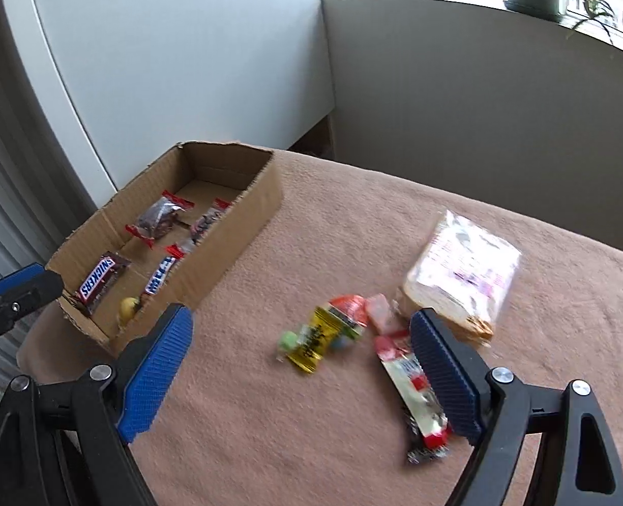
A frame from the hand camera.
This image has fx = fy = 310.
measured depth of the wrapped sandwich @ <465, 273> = 9 inches.
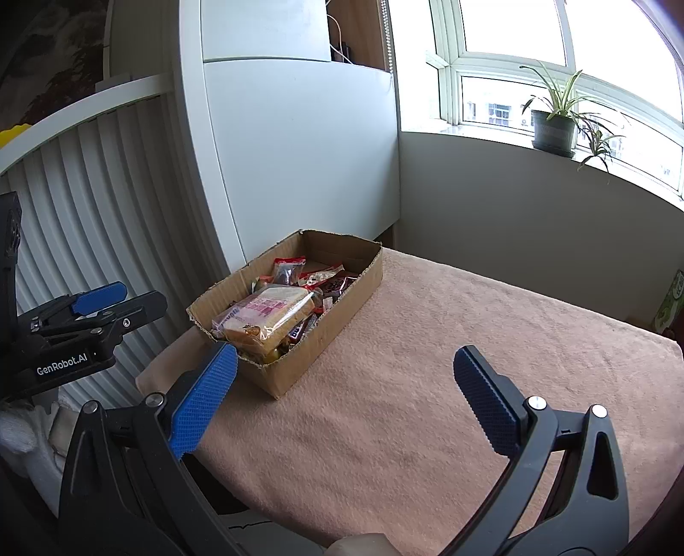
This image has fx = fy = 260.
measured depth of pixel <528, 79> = 33 inches.
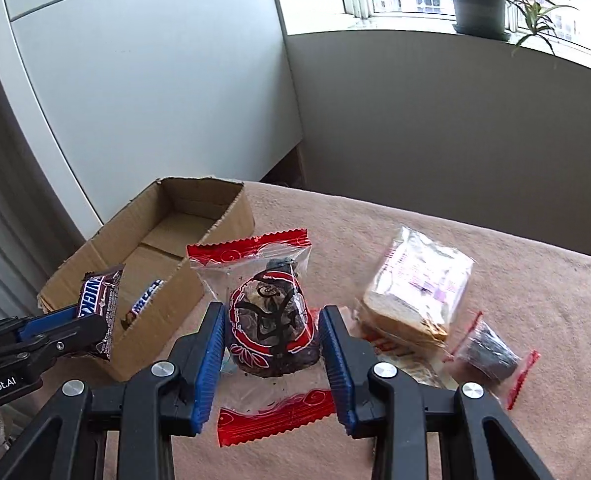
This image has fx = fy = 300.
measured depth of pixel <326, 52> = 26 inches.
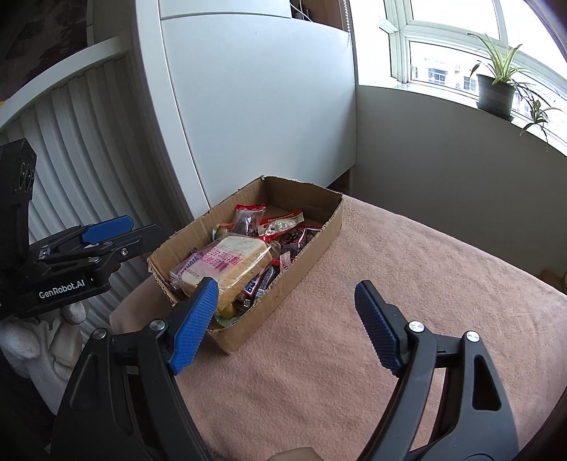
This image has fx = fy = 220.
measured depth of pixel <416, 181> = 26 inches.
